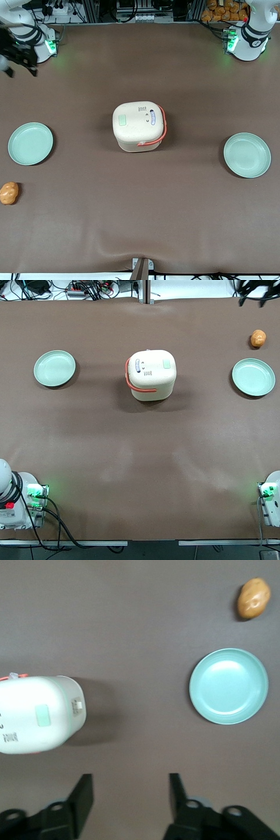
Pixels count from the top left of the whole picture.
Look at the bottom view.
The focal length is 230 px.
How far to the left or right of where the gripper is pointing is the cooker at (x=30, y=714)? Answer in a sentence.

The left-right offset of the cooker at (x=30, y=714) with respect to the end effector is 22.9 cm to the left.

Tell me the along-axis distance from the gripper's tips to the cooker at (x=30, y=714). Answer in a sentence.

The forward distance from the fingertips along the gripper's axis to the cooker at (x=30, y=714) is 30.1 cm.

